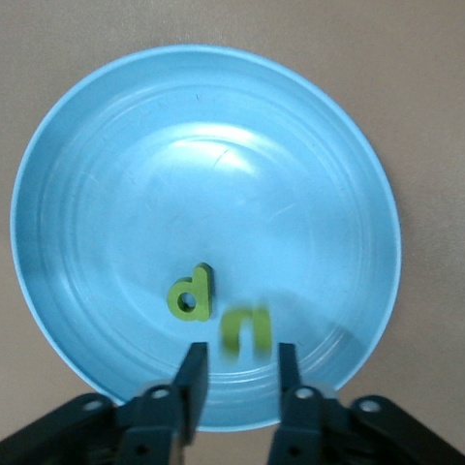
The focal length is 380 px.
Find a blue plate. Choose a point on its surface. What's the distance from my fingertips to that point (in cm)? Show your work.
Where the fingertips would meet: pixel (241, 378), depth ≈ 16.4 cm
Blue plate: pixel (145, 174), depth ≈ 19.9 cm
Forward = object depth - fingertip depth = 19.9 - 16.4 = 3.5 cm
Right of the fingertips ≈ -5.3 cm
Down from the fingertips ≈ -9.5 cm
Total distance = sqrt(forward^2 + right^2 + down^2) = sqrt(3.5^2 + (-5.3)^2 + (-9.5)^2) = 11.4 cm
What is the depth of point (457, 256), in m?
0.20
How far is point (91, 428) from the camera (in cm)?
10.3
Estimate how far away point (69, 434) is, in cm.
9.7
